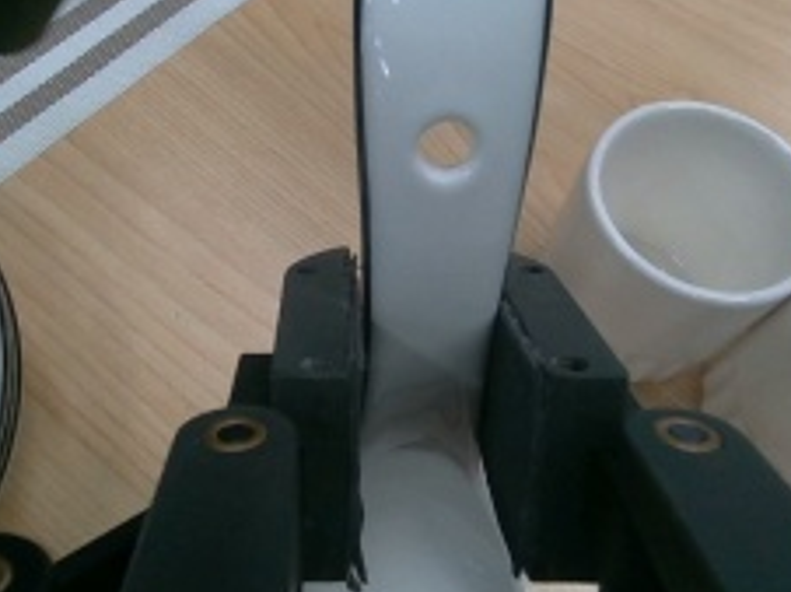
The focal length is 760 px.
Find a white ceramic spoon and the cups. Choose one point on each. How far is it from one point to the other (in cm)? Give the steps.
White ceramic spoon: pixel (456, 43), depth ≈ 7.9 cm
Cups: pixel (705, 208), depth ≈ 22.9 cm
Difference across the image ≈ 9.8 cm
Depth difference = 22.9 - 7.9 = 15.0 cm
Straight-line distance = √(difference across the image² + depth difference²) = √(9.8² + 15.0²) = 17.9 cm
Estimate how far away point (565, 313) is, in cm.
8.5
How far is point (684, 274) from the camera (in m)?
0.248
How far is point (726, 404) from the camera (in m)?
0.218
